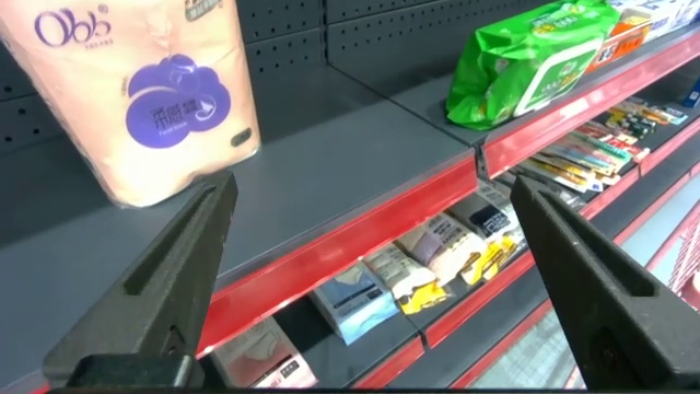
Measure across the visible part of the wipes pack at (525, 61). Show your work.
True size ≈ 19.9 cm
Edges: (450, 91), (615, 27)
Apparent size = √((615 - 450)² + (91 - 27)²) = 177 px
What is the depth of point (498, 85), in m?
0.375
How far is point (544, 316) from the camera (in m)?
1.241
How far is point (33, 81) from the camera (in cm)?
26.5
